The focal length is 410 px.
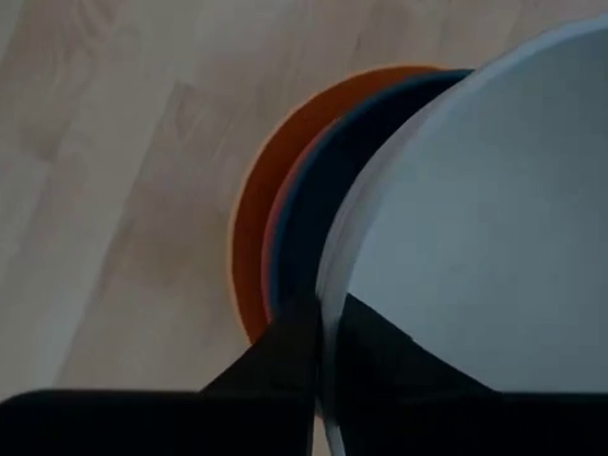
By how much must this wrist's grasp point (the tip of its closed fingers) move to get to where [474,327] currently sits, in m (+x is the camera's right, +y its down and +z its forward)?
(0.049, 0.011, 0.021)

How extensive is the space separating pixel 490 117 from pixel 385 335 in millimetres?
67

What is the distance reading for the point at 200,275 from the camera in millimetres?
220

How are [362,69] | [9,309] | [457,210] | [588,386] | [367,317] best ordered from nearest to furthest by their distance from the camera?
[367,317], [457,210], [588,386], [9,309], [362,69]

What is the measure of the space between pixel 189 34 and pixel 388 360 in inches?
8.22

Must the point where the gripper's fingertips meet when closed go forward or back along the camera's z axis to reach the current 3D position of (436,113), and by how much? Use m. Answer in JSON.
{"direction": "back", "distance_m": 0.021}

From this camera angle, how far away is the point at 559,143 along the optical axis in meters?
0.119

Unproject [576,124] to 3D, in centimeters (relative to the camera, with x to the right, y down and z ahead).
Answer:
(7.5, -2.8, 11.7)

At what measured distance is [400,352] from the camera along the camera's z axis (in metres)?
0.068

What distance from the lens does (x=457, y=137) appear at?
0.108 metres

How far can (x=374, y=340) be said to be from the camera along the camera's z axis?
0.073 meters

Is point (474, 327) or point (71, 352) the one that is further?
point (71, 352)

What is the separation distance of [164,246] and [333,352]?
0.155 m

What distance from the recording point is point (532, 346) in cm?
13.6

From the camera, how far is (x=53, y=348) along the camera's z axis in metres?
0.205

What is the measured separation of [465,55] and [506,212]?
0.162 meters

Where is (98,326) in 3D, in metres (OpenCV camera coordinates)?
(-0.108, 0.052, 0.210)

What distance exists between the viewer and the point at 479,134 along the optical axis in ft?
0.362

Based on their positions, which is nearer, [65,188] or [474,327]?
[474,327]

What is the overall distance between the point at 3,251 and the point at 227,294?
0.116 metres

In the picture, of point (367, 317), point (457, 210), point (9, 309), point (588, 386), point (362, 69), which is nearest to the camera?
point (367, 317)

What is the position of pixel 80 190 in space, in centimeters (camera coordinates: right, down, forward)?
(-11.6, -1.9, 20.7)

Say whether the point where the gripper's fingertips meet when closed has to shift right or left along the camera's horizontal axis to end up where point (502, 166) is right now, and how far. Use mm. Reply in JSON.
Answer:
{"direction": "right", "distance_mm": 51}

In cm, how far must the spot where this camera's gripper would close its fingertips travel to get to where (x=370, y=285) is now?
1.5

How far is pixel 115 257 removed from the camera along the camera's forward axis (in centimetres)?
21.1

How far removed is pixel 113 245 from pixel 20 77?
3.80 inches
